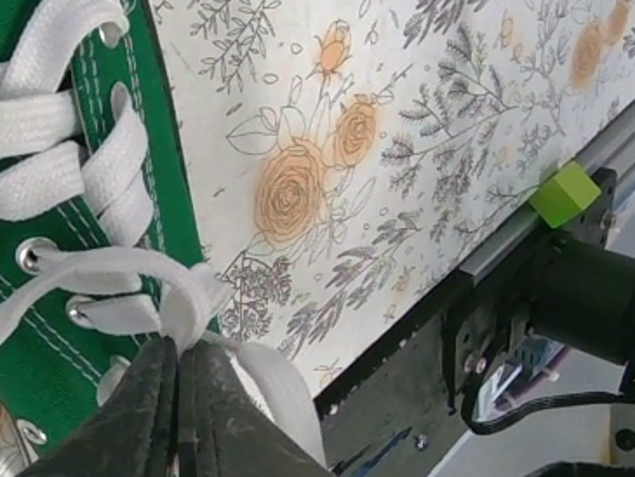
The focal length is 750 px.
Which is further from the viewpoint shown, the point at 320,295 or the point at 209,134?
the point at 320,295

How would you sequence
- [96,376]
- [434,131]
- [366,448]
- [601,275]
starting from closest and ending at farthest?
1. [96,376]
2. [434,131]
3. [366,448]
4. [601,275]

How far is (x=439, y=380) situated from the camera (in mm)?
442

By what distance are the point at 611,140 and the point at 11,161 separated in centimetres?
47.8

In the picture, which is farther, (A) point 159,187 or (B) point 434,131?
(B) point 434,131

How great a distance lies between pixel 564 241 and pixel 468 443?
0.143m

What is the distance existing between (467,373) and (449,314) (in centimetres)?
5.0

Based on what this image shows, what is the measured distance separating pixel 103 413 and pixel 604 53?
462 mm

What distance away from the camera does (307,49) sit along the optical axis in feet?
0.890

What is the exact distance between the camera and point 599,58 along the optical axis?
1.598 ft

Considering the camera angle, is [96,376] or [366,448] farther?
[366,448]

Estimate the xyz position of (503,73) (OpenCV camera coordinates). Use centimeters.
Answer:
(9.1, -8.2, 39.4)

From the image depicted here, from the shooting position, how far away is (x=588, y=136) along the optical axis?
512mm

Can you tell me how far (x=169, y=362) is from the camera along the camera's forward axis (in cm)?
12.3

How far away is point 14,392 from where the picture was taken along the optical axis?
0.537ft

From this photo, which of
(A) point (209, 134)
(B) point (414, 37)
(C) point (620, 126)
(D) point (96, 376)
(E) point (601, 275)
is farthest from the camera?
(C) point (620, 126)

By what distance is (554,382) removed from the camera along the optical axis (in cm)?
57.8

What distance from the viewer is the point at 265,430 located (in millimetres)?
94

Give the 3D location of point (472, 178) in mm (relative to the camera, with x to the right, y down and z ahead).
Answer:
(77, -30, 403)

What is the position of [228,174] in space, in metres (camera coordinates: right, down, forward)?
(-0.031, -0.022, 0.258)

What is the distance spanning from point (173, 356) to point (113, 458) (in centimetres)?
4.6

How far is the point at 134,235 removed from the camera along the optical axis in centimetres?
15.8

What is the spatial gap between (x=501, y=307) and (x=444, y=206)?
100 mm
